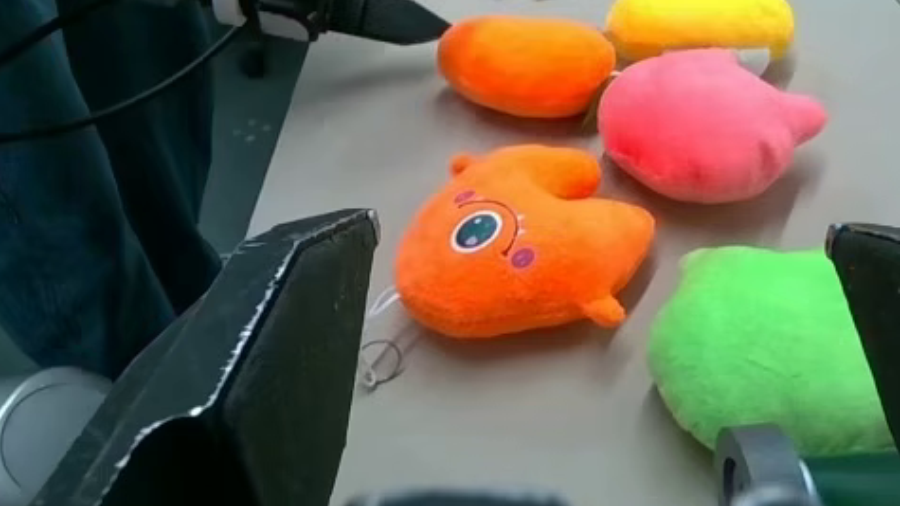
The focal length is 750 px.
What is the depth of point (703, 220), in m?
0.348
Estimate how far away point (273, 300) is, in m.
0.068
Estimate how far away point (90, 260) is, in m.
0.811
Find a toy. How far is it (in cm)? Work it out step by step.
Location: (694, 126)
Endpoints: (616, 76), (781, 173)
Apparent size = √((781 - 616)² + (173 - 76)²) = 191 px
Real size ≈ 9.0 cm
Depth = focal length × real size / apparent size = 750 × 9.0 / 191 = 35.3 cm
